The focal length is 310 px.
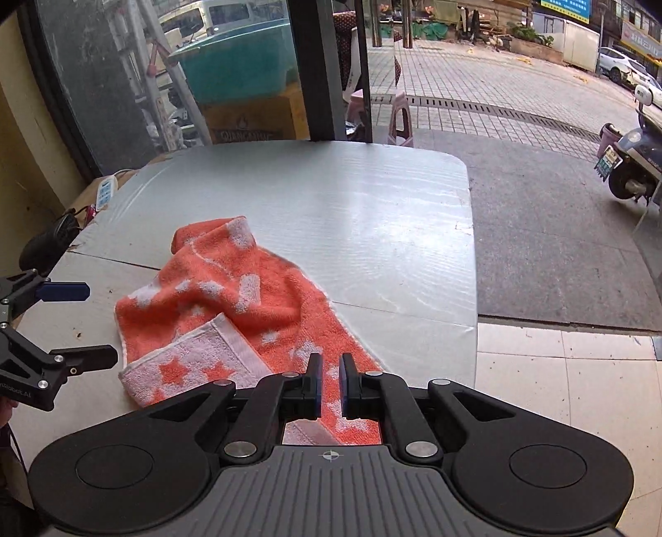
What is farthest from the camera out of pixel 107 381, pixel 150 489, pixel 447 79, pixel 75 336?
pixel 447 79

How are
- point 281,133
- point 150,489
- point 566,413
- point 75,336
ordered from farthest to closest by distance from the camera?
point 566,413 → point 281,133 → point 75,336 → point 150,489

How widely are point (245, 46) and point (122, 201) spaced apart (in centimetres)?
38.9

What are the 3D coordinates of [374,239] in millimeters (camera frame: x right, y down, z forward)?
(48, -50, 340)

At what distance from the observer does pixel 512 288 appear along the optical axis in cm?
117.7

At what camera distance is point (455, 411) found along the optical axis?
0.07 m

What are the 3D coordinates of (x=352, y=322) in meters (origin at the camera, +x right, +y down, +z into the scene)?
(0.019, 0.034, 0.278)

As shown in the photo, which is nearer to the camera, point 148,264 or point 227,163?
point 148,264

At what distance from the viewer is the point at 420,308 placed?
27.9 cm

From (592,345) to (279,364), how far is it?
1.32m

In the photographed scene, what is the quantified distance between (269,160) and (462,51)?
6.66 m

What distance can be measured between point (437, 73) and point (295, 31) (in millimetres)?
4517

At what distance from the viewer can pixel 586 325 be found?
3.309ft

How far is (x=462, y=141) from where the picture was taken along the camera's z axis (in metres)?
2.10

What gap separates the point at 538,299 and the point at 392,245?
45.54 inches

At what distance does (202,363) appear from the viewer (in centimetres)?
25.1

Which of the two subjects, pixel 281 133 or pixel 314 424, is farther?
pixel 281 133

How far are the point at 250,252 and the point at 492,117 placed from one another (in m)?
3.22

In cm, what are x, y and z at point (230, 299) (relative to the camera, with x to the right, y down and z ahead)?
(-9.5, 1.4, 28.1)

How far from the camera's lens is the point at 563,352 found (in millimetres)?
931

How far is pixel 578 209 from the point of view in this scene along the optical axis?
1472 millimetres

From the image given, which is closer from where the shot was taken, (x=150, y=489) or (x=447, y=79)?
(x=150, y=489)

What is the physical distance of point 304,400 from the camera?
0.294 feet
